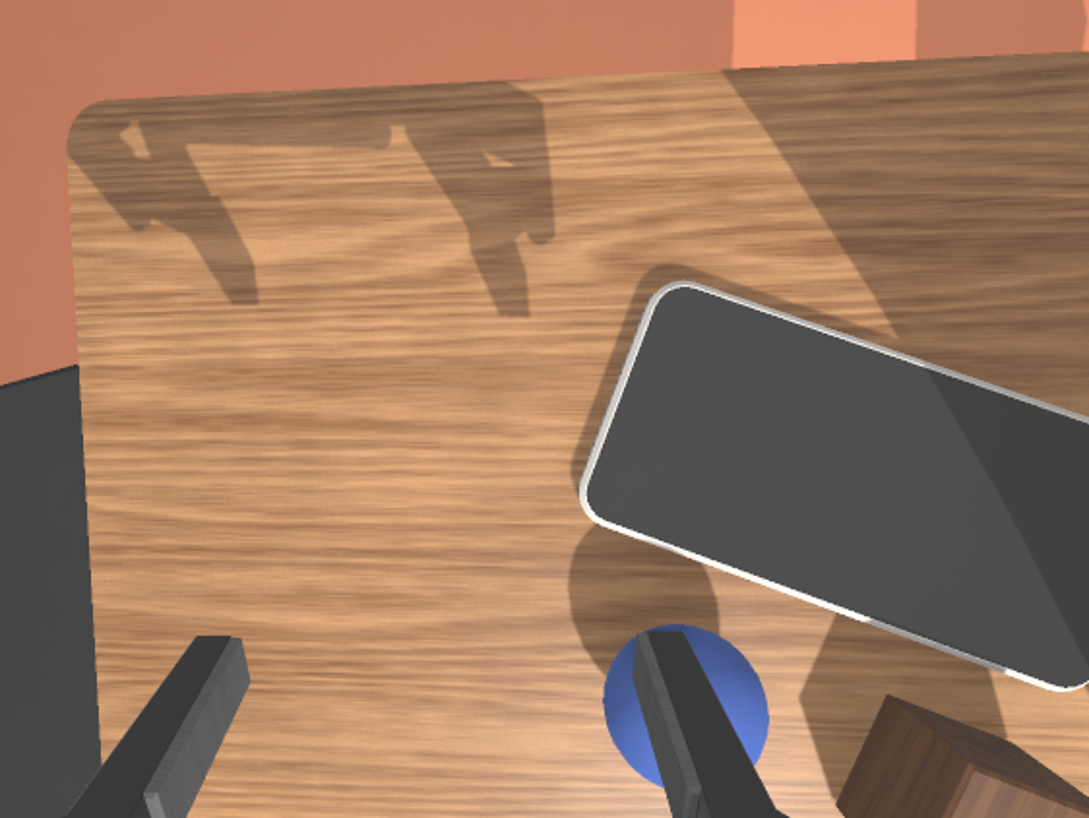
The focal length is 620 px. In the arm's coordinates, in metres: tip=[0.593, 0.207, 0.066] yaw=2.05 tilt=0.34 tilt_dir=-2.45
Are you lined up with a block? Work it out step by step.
Block: at (973, 813)
Going straight down, the gripper lands at: (481, 548)
Offset right in the picture: about 0.121 m
Offset up in the picture: about -0.055 m
Picture right, in the arm's axes = (cos(yaw), sin(yaw)) = (cos(2.05), sin(2.05)) = (-0.461, 0.887)
Picture up, in the arm's axes = (-sin(yaw), cos(yaw)) = (-0.887, -0.461)
Move = offset right * picture right + offset up * picture up = 0.121 * (-0.461, 0.887) + (-0.055) * (-0.887, -0.461) = (-0.007, 0.133) m
New position = tip + move = (0.593, 0.207) + (-0.007, 0.133) = (0.586, 0.340) m
Length of the move = sqrt((-0.007)^2 + 0.133^2) = 0.133 m
Lined up (within 0.02 m)? 0.133 >= 0.02, so no
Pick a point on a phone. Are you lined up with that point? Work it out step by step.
Phone: at (859, 483)
Going straight down, the gripper lands at: (481, 548)
Offset right in the picture: about 0.108 m
Offset up in the picture: about 0.021 m
Picture right, in the arm's axes = (cos(yaw), sin(yaw)) = (cos(2.05), sin(2.05)) = (-0.461, 0.887)
Picture up, in the arm's axes = (-sin(yaw), cos(yaw)) = (-0.887, -0.461)
Move = offset right * picture right + offset up * picture up = 0.108 * (-0.461, 0.887) + 0.021 * (-0.887, -0.461) = (-0.068, 0.086) m
New position = tip + move = (0.593, 0.207) + (-0.068, 0.086) = (0.525, 0.293) m
Length of the move = sqrt((-0.068)^2 + 0.086^2) = 0.110 m
Lined up (within 0.02 m)? 0.110 >= 0.02, so no
